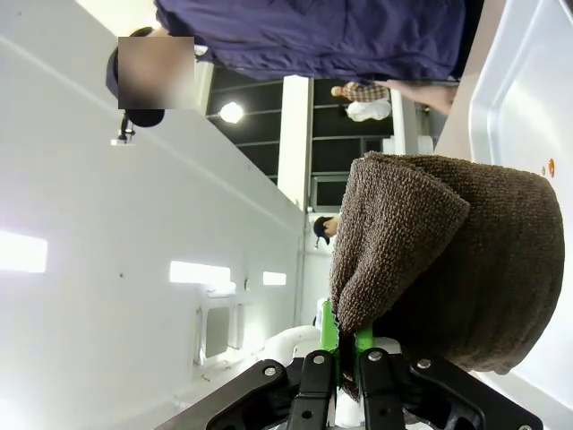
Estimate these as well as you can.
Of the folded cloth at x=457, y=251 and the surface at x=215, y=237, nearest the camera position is the folded cloth at x=457, y=251.
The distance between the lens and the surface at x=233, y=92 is 547.7 centimetres.
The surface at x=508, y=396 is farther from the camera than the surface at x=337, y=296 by 9.1 centimetres.
